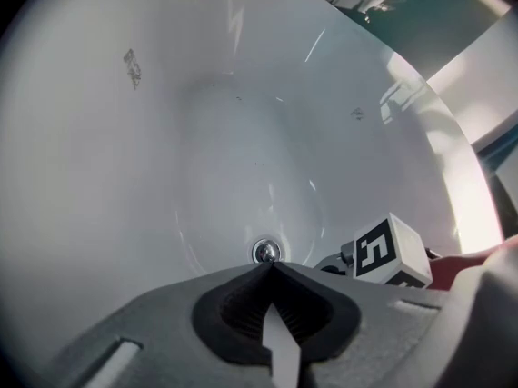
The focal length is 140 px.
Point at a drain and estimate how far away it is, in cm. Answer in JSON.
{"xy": [265, 252], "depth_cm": 29.9}
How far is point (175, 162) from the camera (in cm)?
28.4
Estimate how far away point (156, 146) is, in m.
0.272
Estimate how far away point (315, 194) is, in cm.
39.4
